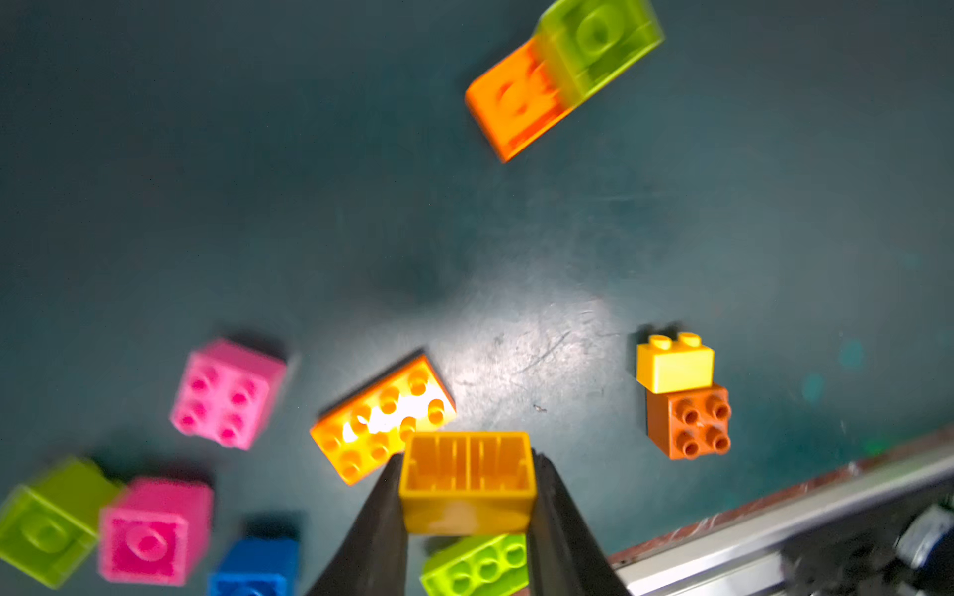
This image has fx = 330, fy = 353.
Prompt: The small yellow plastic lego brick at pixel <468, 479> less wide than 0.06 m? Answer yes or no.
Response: yes

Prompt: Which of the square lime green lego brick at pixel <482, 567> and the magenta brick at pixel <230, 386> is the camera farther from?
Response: The square lime green lego brick, it's more distant.

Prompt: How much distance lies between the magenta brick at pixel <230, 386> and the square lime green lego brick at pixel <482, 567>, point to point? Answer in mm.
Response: approx 150 mm

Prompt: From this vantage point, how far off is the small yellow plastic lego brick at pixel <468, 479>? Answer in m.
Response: Close to 0.083 m.

